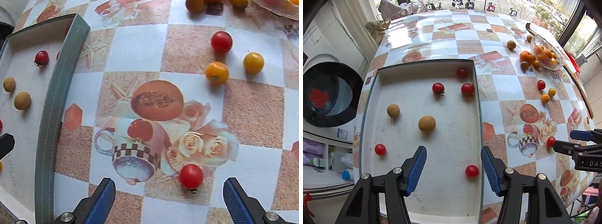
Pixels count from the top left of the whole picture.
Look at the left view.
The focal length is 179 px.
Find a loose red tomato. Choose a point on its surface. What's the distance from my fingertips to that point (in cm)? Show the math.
Where the fingertips would meet: pixel (170, 183), depth ≈ 12.9 cm
Loose red tomato: pixel (191, 175), depth ≈ 14.8 cm
Forward = object depth - fingertip depth = 14.8 - 12.9 = 1.9 cm
Right of the fingertips ≈ 1.8 cm
Down from the fingertips ≈ -0.2 cm
Total distance = √(forward² + right² + down²) = √(1.9² + 1.8² + (-0.2)²) = 2.6 cm
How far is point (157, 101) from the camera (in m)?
0.17
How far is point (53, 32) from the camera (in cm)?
20.0
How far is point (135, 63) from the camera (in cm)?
18.1
